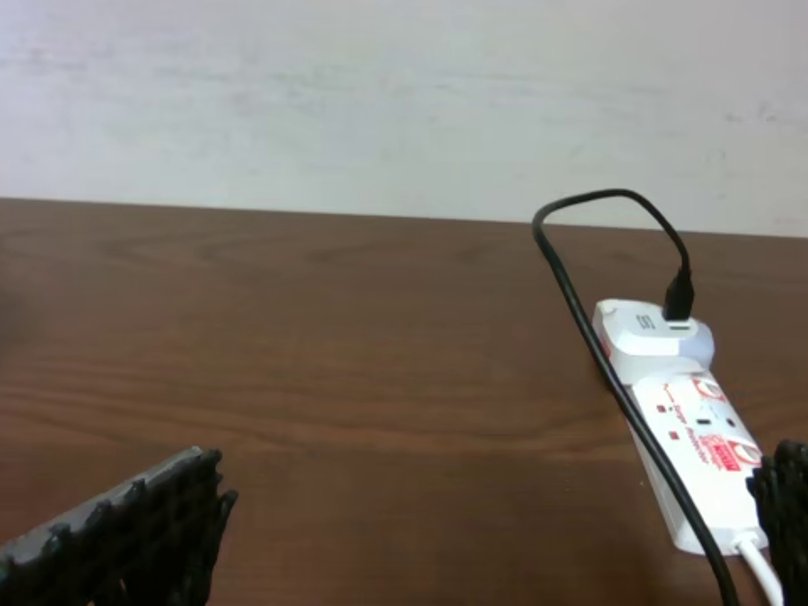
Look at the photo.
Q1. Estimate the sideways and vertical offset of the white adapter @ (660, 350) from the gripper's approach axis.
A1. Right 11 cm and down 10 cm.

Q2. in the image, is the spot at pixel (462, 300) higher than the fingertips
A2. Yes.

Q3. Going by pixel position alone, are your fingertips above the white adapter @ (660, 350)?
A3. No.

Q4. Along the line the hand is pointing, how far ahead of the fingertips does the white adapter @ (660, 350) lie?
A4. About 23 cm.

